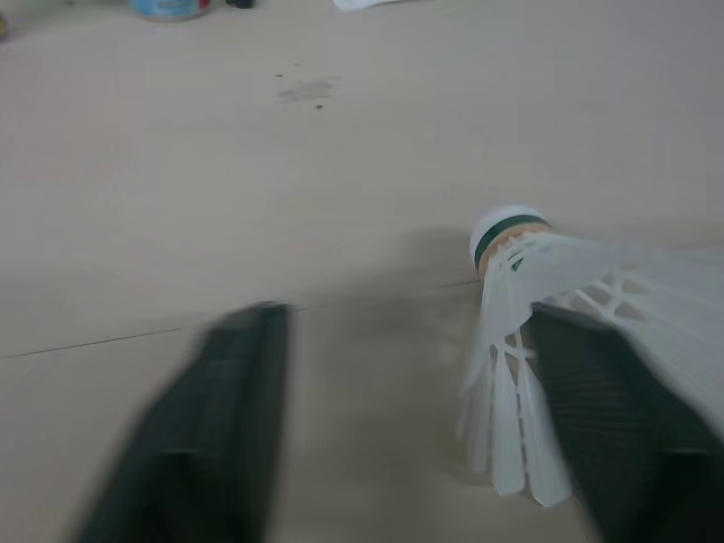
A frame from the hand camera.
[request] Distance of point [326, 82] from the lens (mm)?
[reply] 252 millimeters
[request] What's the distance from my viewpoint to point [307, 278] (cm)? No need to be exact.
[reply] 15 centimeters
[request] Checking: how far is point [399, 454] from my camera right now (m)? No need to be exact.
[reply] 0.11 meters
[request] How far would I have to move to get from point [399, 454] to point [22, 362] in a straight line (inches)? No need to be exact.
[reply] 4 inches
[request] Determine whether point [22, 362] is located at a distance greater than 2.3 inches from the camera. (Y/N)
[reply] Y
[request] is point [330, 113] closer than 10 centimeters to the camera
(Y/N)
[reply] N
